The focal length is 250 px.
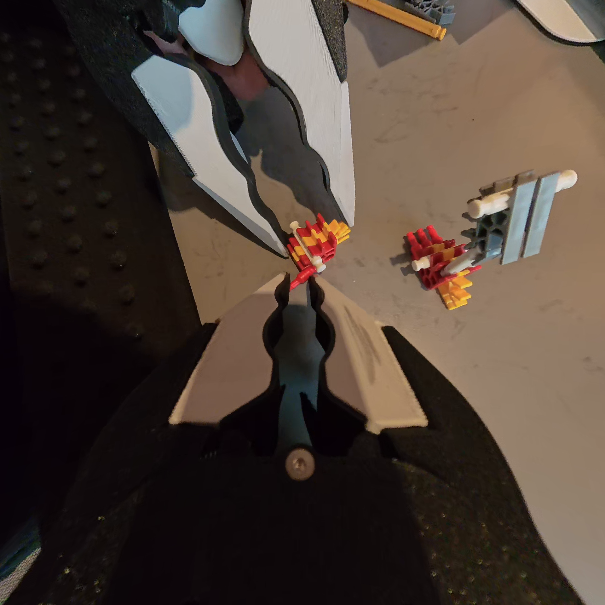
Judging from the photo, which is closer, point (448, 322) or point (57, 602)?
point (57, 602)

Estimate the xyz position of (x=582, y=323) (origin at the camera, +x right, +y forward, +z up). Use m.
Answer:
(0.153, 0.139, -0.011)

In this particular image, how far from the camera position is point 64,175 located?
0.16 meters

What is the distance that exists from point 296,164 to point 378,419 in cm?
17.0

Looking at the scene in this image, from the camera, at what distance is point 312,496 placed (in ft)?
0.15

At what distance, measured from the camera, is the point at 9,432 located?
0.497ft

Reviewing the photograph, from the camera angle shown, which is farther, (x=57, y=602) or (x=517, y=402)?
(x=517, y=402)

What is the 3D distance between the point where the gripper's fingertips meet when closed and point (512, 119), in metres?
0.18

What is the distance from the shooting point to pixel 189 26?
0.11m

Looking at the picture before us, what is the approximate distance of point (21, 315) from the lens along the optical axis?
14.4 cm

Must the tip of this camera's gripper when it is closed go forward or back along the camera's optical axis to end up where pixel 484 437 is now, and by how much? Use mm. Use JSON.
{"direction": "back", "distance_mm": 92}

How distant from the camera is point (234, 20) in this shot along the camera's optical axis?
0.11 metres

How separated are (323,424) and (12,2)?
393 millimetres

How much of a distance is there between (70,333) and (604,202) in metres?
0.32

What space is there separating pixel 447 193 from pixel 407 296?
0.07 m

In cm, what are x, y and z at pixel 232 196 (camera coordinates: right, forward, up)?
(-3.5, 12.7, 5.3)

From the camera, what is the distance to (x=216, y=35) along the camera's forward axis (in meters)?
0.11

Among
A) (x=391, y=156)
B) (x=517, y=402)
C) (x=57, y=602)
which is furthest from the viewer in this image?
(x=391, y=156)

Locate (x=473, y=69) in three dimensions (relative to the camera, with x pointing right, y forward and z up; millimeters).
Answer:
(122, 181, 166)

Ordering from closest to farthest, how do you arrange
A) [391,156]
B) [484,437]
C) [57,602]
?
[57,602], [484,437], [391,156]

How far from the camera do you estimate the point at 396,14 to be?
7.50 inches

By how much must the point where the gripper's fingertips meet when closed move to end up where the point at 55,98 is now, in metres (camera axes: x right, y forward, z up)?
(-0.171, 0.023, 0.126)

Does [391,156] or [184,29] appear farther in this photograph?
[391,156]

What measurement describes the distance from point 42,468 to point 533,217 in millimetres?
239

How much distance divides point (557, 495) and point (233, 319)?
17.5 centimetres

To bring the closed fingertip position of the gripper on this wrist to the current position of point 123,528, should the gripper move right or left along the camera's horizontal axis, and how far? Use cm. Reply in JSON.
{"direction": "left", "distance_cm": 3.1}

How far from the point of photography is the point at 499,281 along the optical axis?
5.80 inches
